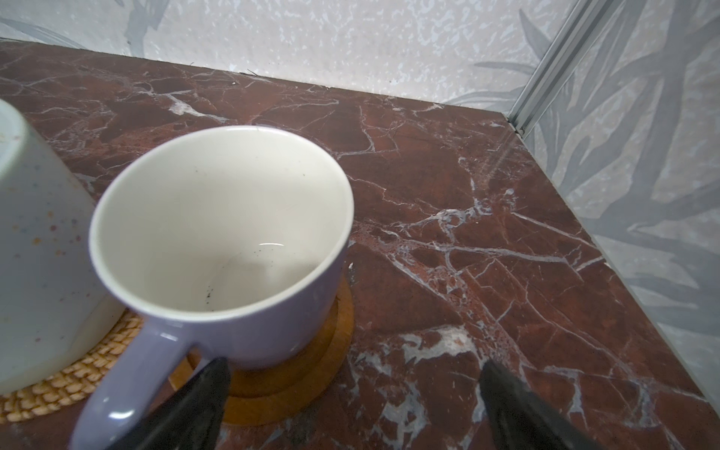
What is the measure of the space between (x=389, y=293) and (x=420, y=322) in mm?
28

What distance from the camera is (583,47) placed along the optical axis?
0.347 m

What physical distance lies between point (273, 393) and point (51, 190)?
4.76 inches

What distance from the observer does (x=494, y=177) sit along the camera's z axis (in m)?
0.294

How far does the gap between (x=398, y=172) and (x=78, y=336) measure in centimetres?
25.7

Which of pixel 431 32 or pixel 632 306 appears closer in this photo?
pixel 632 306

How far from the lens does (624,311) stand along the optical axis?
0.683 feet

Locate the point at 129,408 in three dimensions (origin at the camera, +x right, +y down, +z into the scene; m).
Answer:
(-0.056, 0.043, 0.064)

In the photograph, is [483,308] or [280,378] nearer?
[280,378]

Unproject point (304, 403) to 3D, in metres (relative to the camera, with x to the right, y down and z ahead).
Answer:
(-0.023, 0.083, 0.127)

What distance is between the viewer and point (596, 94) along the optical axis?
0.335 meters

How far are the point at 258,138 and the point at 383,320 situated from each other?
130 mm

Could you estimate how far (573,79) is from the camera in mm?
366

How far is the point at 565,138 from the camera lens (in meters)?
0.373

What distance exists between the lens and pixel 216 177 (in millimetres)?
115

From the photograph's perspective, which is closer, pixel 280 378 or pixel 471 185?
pixel 280 378

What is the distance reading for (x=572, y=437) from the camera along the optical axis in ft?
0.195

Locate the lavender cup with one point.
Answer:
(234, 234)
